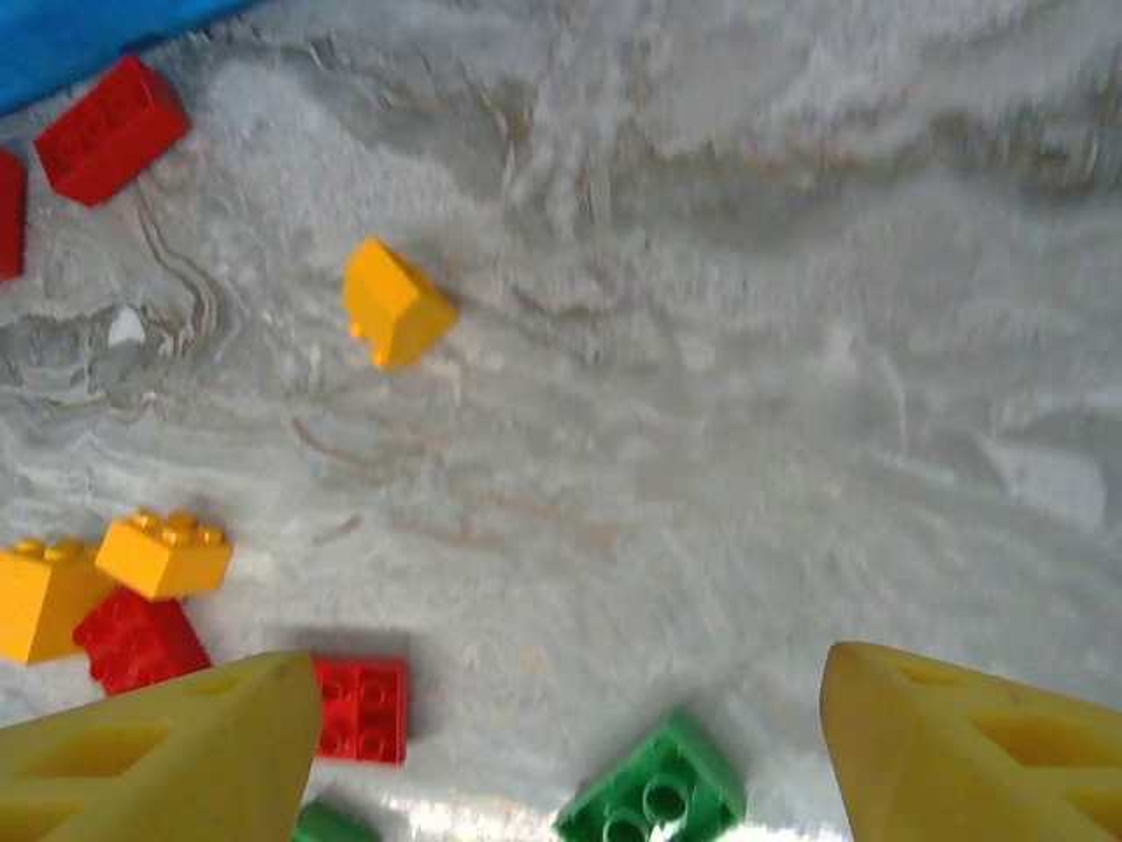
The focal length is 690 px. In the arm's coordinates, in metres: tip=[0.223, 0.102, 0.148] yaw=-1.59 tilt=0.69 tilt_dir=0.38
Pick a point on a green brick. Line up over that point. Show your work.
Green brick: pixel (675, 781)
Going straight down, the gripper lands at: (697, 604)
Offset right in the picture ≈ -0.006 m
Offset up in the picture ≈ -0.048 m
Picture right, in the arm's axes = (cos(yaw), sin(yaw)) = (cos(-1.59), sin(-1.59)) = (-0.019, -1.000)
Picture up, in the arm's axes = (-sin(yaw), cos(yaw)) = (1.000, -0.019)
Move = offset right × picture right + offset up × picture up = -0.006 × (-0.019, -1.000) + (-0.048) × (1.000, -0.019) = (-0.048, 0.007) m
Target = tip + move = (0.223, 0.102) + (-0.048, 0.007) = (0.175, 0.109) m
Distance to move = √((-0.048)² + 0.007²) = 0.049 m
Lined up before moving (within 0.02 m)? 0.049 ≥ 0.02, so no
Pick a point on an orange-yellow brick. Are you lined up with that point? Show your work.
Orange-yellow brick: pixel (398, 314)
Going straight down, the gripper lands at: (697, 604)
Offset right in the picture ≈ -0.091 m
Offset up in the picture ≈ 0.097 m
Picture right, in the arm's axes = (cos(yaw), sin(yaw)) = (cos(-1.59), sin(-1.59)) = (-0.019, -1.000)
Picture up, in the arm's axes = (-sin(yaw), cos(yaw)) = (1.000, -0.019)
Move = offset right × picture right + offset up × picture up = -0.091 × (-0.019, -1.000) + 0.097 × (1.000, -0.019) = (0.099, 0.089) m
Target = tip + move = (0.223, 0.102) + (0.099, 0.089) = (0.322, 0.191) m
Distance to move = √(0.099² + 0.089²) = 0.133 m
Lined up (within 0.02 m)? 0.133 ≥ 0.02, so no
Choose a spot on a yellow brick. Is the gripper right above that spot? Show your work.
Yellow brick: pixel (53, 586)
Going straight down, the gripper lands at: (697, 604)
Offset right in the picture ≈ -0.242 m
Offset up in the picture ≈ 0.007 m
Picture right, in the arm's axes = (cos(yaw), sin(yaw)) = (cos(-1.59), sin(-1.59)) = (-0.019, -1.000)
Picture up, in the arm's axes = (-sin(yaw), cos(yaw)) = (1.000, -0.019)
Move = offset right × picture right + offset up × picture up = -0.242 × (-0.019, -1.000) + 0.007 × (1.000, -0.019) = (0.012, 0.242) m
Target = tip + move = (0.223, 0.102) + (0.012, 0.242) = (0.235, 0.344) m
Distance to move = √(0.012² + 0.242²) = 0.242 m
Lined up (within 0.02 m)? 0.242 ≥ 0.02, so no
